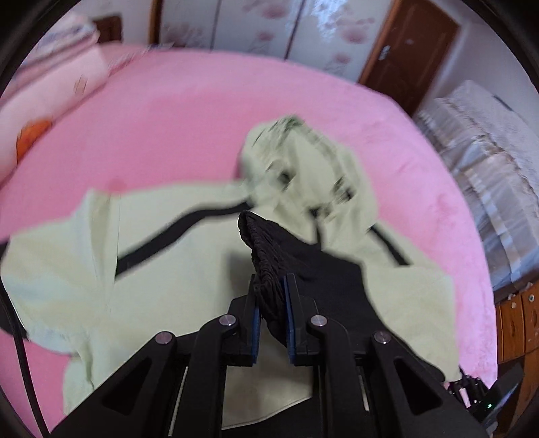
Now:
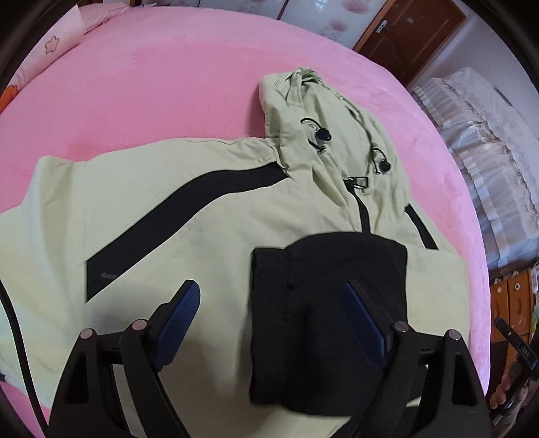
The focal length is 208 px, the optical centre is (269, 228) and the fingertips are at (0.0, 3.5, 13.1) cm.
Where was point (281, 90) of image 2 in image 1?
[261, 140]
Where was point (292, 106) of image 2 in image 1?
[267, 154]
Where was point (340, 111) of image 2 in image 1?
[314, 151]
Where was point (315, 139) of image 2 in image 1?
[278, 180]
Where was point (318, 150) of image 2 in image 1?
[282, 188]
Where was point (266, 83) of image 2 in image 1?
[250, 136]
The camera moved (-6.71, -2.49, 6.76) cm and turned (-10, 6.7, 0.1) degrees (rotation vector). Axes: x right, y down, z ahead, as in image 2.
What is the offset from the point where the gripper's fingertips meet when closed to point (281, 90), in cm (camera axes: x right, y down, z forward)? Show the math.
In image 1: (261, 140)
Lens distortion: noticeable, but triangulation still works here
Corrected for the turn = (261, 140) rotated by (10, -6.7, -0.1) degrees = (234, 92)
Parallax in x = 234 - 281 = -47 px
Pixels from centre = 234 - 269 = -35 px
Depth = (focal length * move right - pixels from centre * move ahead) / parallax = (208 * (-6.71) - (-35) * 6.76) / (-47) = (-1395.68 - (-236.6)) / (-47) = -1159.08 / (-47) = 24.7 cm
Right of the camera ~ 1.7 cm
Down from the camera ~ -19.5 cm
From the fingertips = (right, down, depth) - fingertips = (1.7, -19.5, 24.7) - (0.0, 3.5, 13.1) = (1.7, -23.0, 11.6) cm
Between the fingers? no
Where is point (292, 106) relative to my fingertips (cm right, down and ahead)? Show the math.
In image 1: (267, 154)
Lens distortion: noticeable, but triangulation still works here
Corrected for the turn = (267, 154) rotated by (10, -6.7, -0.1) degrees = (241, 109)
Parallax in x = 241 - 292 = -51 px
Pixels from centre = 241 - 269 = -28 px
Depth = (focal length * move right - pixels from centre * move ahead) / parallax = (208 * (-6.71) - (-28) * 6.76) / (-51) = (-1395.68 - (-189.28)) / (-51) = -1206.4 / (-51) = 23.7 cm
Right of the camera ~ 3.0 cm
Down from the camera ~ -15.9 cm
From the fingertips = (right, down, depth) - fingertips = (3.0, -15.9, 23.7) - (0.0, 3.5, 13.1) = (3.0, -19.4, 10.6) cm
Between the fingers? no
